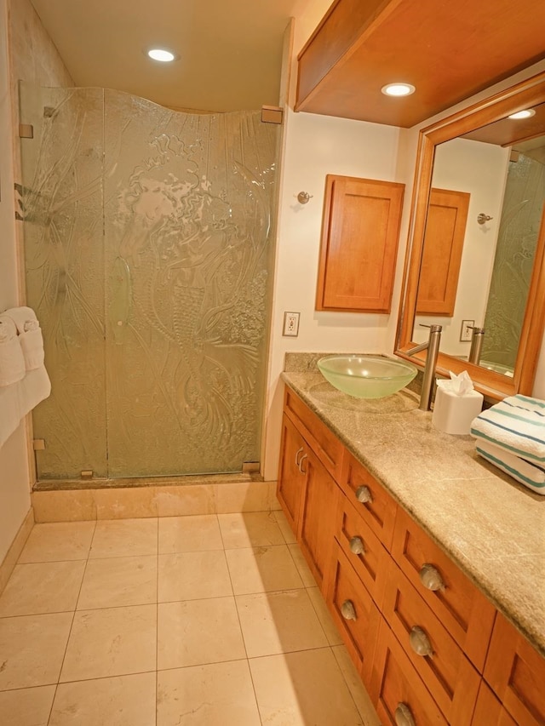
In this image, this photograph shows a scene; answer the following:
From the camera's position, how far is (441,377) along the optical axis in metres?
1.82

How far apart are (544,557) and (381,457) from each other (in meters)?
0.49

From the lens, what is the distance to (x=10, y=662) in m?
1.48

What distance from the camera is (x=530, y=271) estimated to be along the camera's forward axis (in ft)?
4.56

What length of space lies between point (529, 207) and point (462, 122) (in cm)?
51

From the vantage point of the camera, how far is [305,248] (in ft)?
7.07

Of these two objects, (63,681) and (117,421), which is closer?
(63,681)

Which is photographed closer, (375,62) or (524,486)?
(524,486)

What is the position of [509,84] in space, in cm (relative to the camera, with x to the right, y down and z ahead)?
(81, -95, 149)

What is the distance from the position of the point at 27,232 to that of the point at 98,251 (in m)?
0.31

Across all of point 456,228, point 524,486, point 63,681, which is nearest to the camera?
point 524,486

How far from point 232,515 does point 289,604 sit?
2.29ft

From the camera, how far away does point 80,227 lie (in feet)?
6.75

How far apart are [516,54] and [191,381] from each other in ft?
6.08

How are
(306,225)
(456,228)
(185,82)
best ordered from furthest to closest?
(185,82) → (306,225) → (456,228)

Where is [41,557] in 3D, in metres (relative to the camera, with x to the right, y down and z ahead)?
(-1.06, 0.90, 2.00)

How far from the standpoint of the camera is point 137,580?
189 cm

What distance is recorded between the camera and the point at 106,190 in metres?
2.04

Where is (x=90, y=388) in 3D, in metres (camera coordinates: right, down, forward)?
(-0.93, 0.13, 2.21)

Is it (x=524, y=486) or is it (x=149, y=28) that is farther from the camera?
(x=149, y=28)

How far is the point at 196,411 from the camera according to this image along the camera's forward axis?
7.72 feet

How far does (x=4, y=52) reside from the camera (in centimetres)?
176

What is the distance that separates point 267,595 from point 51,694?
0.83 meters
